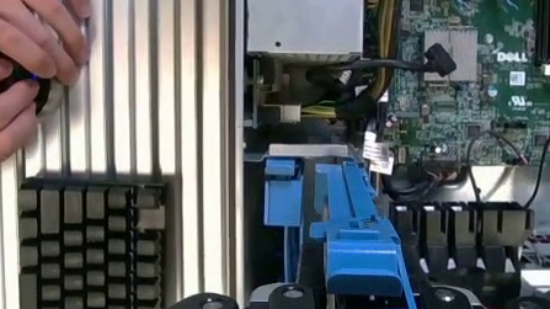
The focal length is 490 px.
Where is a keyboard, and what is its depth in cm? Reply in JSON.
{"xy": [95, 267], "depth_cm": 40.6}
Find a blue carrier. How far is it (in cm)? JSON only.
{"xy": [361, 254], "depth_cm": 11.8}
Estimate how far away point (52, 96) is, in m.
0.421
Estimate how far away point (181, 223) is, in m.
0.435
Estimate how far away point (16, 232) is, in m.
0.437
